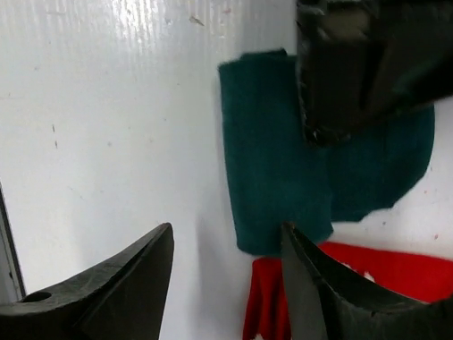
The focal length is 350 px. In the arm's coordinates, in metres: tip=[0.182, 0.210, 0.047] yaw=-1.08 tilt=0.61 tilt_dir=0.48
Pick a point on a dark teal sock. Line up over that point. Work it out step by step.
Dark teal sock: pixel (282, 179)
Spot straight below the gripper: (227, 203)
Gap right in the image: about 0.026 m
Gap up in the image: about 0.020 m
Image right, in the arm's axes = (cos(yaw), sin(yaw)) = (cos(-1.08), sin(-1.08)) = (0.471, -0.882)
Image up, in the arm's axes = (-sin(yaw), cos(yaw)) = (0.882, 0.471)
Move = gap right * image right + gap up * image up = 0.026 * (0.471, -0.882) + 0.020 * (0.882, 0.471) = (0.030, -0.014) m
New position = tip + move = (0.182, 0.210) + (0.030, -0.014) = (0.212, 0.196) m
Distance to move = sqrt(0.030^2 + (-0.014)^2) = 0.033 m
Lined up before moving (within 0.02 m)? 0.033 >= 0.02, so no
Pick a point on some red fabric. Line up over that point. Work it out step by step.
Red fabric: pixel (267, 310)
Spot straight below the gripper: (227, 203)
Gap right in the image: about 0.021 m
Gap up in the image: about -0.053 m
Image right, in the arm's axes = (cos(yaw), sin(yaw)) = (cos(-1.08), sin(-1.08)) = (0.471, -0.882)
Image up, in the arm's axes = (-sin(yaw), cos(yaw)) = (0.882, 0.471)
Move = gap right * image right + gap up * image up = 0.021 * (0.471, -0.882) + (-0.053) * (0.882, 0.471) = (-0.037, -0.043) m
New position = tip + move = (0.182, 0.210) + (-0.037, -0.043) = (0.145, 0.167) m
Distance to move = sqrt((-0.037)^2 + (-0.043)^2) = 0.057 m
Lined up before moving (within 0.02 m)? 0.057 >= 0.02, so no
